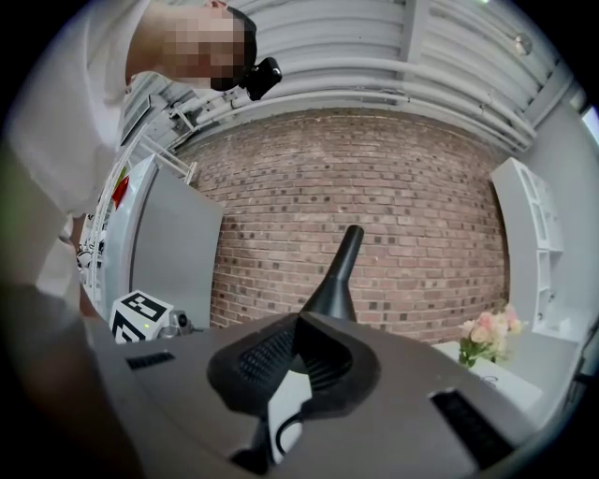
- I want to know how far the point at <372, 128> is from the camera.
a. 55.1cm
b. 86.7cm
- b.
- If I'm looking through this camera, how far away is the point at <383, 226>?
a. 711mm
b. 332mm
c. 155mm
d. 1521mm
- a.
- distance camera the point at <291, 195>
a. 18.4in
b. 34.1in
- b.
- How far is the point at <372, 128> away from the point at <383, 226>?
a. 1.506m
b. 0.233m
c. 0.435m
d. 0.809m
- d.
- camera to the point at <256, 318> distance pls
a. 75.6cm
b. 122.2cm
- a.
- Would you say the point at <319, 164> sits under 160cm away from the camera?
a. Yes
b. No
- a.
